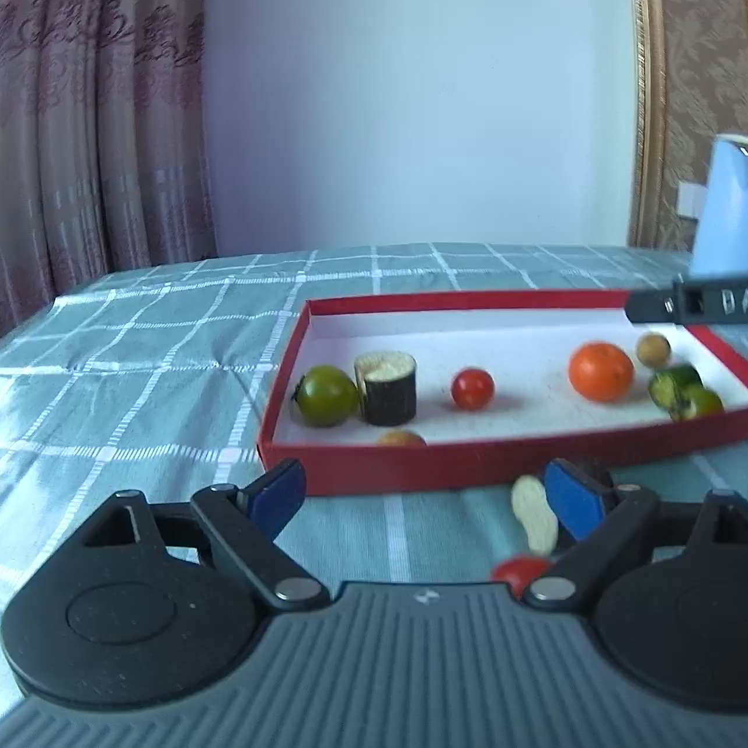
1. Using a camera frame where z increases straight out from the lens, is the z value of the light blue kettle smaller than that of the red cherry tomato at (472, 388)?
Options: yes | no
no
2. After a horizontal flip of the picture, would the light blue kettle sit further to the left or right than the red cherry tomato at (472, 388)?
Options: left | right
left
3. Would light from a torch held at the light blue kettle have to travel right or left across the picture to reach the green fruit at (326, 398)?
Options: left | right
left
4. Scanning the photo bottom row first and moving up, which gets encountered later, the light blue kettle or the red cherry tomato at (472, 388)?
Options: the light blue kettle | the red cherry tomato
the light blue kettle
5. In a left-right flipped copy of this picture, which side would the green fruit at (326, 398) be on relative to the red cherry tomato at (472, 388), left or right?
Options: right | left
right
